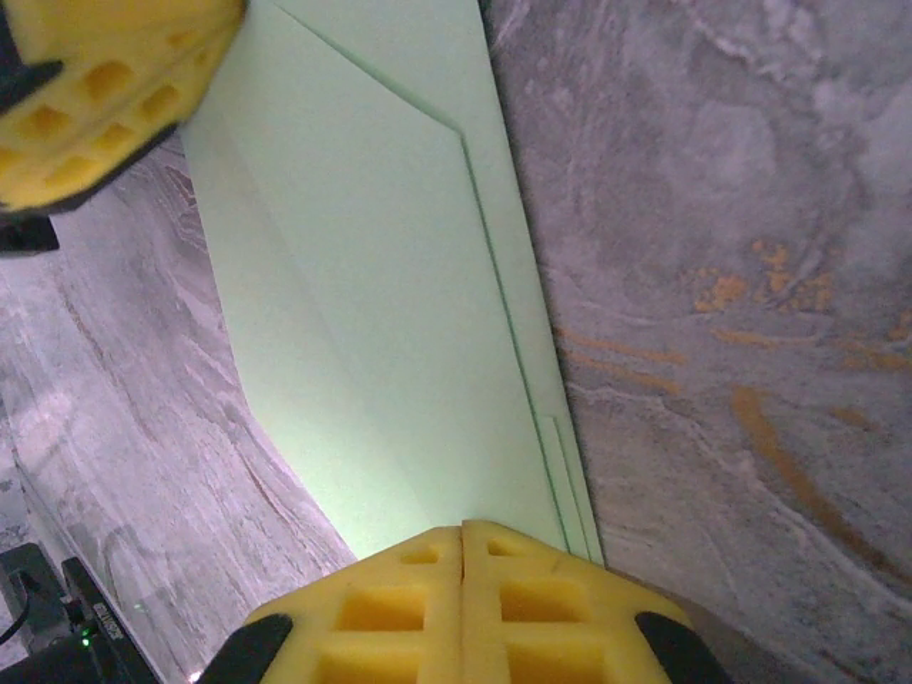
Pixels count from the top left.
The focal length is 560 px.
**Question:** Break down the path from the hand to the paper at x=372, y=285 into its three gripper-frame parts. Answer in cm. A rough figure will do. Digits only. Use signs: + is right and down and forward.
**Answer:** [-2, -4, 2]

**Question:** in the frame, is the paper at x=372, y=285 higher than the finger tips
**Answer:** yes

